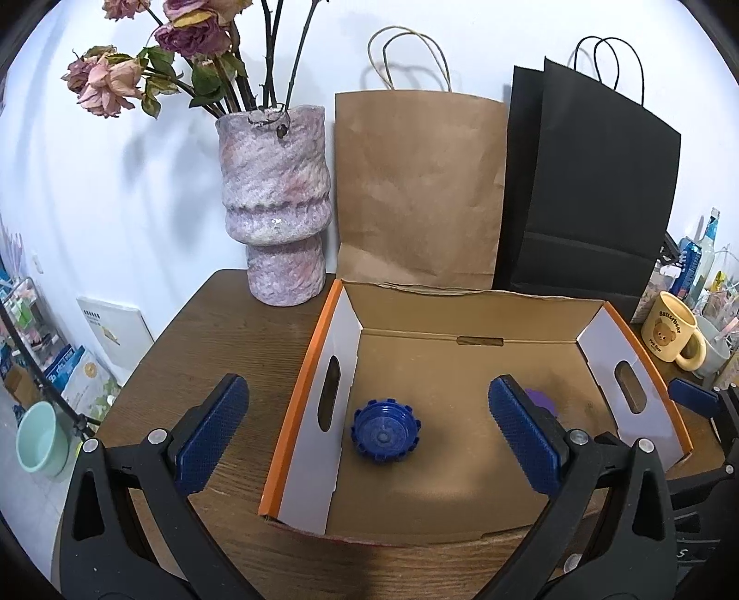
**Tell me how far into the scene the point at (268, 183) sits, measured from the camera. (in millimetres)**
Around 252 millimetres.

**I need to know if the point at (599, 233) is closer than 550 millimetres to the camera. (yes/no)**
Yes.

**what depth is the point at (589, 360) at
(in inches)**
Around 10.3 inches.

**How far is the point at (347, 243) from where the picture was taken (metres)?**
Around 0.367 metres.

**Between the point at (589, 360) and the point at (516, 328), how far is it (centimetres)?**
Around 11.3 centimetres.

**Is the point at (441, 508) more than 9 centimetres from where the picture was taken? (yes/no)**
Yes.

